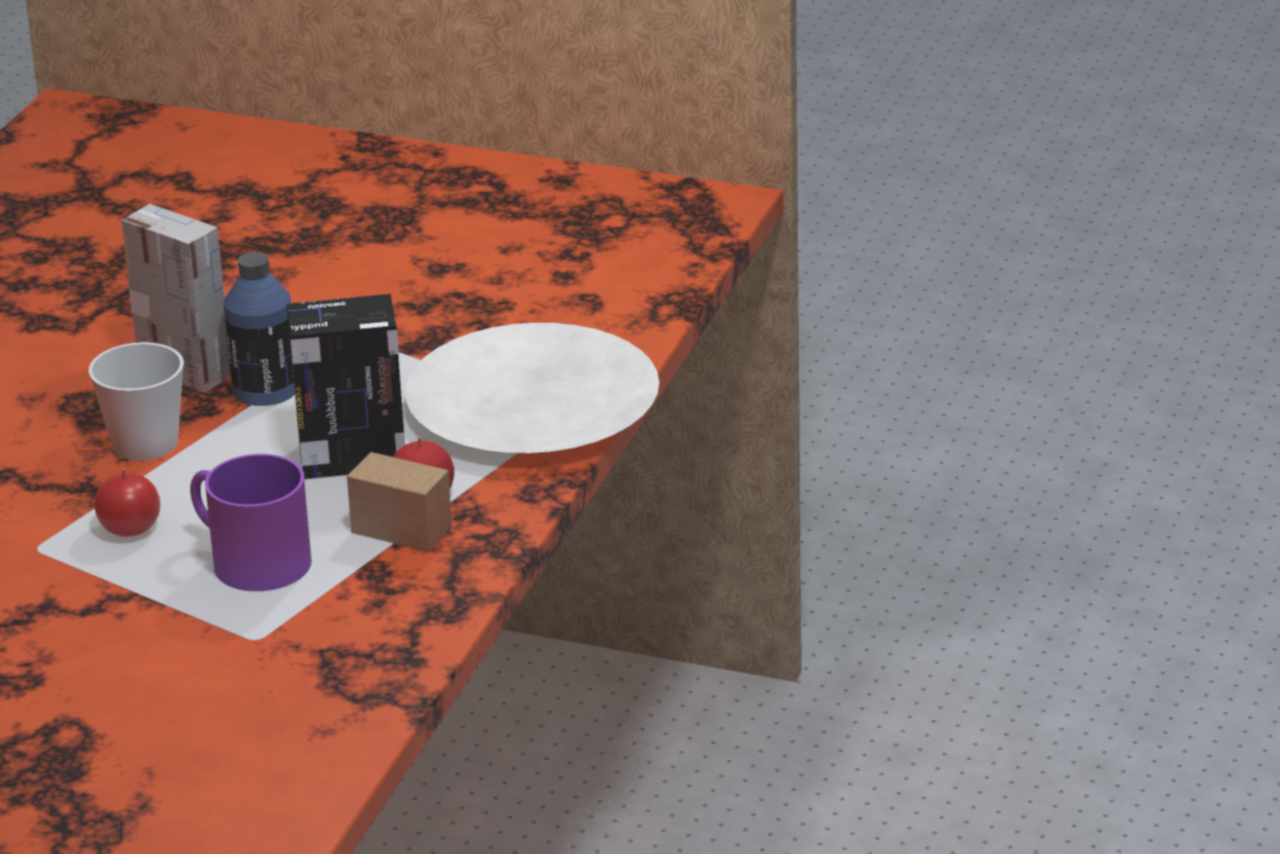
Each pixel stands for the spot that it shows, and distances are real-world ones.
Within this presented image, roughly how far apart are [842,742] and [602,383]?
0.755 m

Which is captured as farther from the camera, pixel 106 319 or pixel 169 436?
pixel 106 319

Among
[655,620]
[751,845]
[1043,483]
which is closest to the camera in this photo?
[751,845]

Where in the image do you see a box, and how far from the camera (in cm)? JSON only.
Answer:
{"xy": [399, 501], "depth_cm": 336.6}

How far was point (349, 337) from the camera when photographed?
3.422m

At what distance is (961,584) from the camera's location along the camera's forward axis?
446.9cm

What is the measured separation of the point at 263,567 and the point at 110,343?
500mm

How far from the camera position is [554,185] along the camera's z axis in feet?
13.107

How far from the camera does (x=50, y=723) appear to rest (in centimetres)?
316.9

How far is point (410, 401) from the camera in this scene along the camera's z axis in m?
3.569

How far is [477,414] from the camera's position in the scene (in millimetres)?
3580

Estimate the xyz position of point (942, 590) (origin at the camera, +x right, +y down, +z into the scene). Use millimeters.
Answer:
(366, 198, 4459)

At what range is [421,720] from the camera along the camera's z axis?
3.159m

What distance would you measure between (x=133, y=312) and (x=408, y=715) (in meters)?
0.677

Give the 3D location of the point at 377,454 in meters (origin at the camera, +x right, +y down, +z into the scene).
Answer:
(-0.243, 0.025, 3.409)

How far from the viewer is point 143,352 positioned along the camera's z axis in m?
3.554

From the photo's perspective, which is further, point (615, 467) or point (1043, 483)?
point (1043, 483)

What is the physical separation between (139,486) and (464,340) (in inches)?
16.60
